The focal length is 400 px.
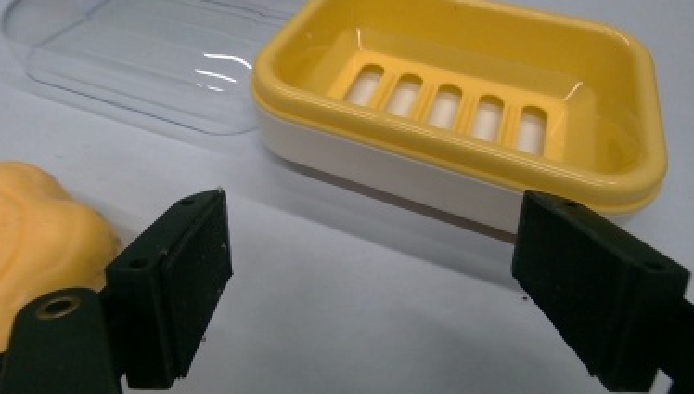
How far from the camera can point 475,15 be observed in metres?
0.167

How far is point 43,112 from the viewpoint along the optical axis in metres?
0.167

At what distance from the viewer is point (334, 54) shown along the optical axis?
0.571 feet

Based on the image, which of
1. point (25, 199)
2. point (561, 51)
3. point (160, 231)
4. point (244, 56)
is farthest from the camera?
point (244, 56)

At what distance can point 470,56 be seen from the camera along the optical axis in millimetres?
175

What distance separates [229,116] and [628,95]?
0.491 ft

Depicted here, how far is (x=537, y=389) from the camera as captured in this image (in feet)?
0.360

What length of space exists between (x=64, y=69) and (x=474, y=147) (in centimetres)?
18.8

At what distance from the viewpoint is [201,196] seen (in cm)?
8.6

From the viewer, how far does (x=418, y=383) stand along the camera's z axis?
109mm

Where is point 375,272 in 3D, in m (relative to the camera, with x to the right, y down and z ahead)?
(0.009, 0.024, 0.129)

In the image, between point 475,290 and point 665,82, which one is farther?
point 665,82

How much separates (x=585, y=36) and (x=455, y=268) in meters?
0.107

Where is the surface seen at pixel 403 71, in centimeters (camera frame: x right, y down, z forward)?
(2.5, -5.5, 17.7)

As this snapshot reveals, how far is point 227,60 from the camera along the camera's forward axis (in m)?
0.193

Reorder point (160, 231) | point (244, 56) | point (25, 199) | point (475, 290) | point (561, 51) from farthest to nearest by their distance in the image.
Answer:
point (244, 56), point (561, 51), point (475, 290), point (25, 199), point (160, 231)

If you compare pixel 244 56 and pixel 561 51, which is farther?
pixel 244 56

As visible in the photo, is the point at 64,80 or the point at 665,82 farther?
the point at 665,82

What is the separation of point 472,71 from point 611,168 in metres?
0.071

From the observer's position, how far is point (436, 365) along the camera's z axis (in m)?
0.112

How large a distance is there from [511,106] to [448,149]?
0.070 m

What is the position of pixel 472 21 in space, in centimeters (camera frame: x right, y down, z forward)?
(5.2, -7.3, 16.8)
